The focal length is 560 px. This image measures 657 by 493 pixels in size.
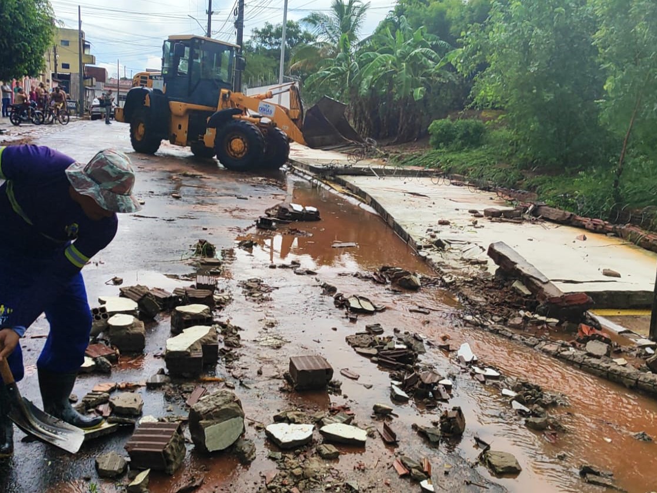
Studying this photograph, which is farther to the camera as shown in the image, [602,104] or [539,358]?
[602,104]

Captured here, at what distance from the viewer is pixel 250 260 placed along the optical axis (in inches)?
260

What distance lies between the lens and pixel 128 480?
258 centimetres

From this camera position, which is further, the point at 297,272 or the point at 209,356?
the point at 297,272

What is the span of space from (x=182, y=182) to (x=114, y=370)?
8.90 meters

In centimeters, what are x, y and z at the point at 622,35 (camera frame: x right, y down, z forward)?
(470, -337, 903)

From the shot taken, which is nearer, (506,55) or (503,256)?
(503,256)

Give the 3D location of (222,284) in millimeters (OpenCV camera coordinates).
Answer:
(-1056, 378, 5598)

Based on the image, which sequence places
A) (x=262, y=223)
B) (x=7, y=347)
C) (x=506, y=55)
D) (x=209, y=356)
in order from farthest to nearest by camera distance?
(x=506, y=55) > (x=262, y=223) > (x=209, y=356) > (x=7, y=347)

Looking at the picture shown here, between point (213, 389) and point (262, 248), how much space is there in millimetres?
3840

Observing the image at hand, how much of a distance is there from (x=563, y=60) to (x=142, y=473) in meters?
12.2

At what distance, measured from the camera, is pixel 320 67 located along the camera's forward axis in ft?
101

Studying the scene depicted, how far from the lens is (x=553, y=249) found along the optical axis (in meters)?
7.45

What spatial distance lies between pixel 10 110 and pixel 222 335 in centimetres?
2320

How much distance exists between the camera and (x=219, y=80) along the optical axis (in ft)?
50.8

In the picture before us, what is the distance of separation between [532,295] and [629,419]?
199cm

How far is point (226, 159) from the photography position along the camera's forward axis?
47.3 feet

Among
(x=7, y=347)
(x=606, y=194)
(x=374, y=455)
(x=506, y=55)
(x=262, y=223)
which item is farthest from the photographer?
(x=506, y=55)

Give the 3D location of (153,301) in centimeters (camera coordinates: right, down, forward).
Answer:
(-142, 45, 456)

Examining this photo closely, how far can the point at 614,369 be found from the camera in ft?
13.6

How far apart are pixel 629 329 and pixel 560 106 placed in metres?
8.28

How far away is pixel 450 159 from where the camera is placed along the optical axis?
17.4m

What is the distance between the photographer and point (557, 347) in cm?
458
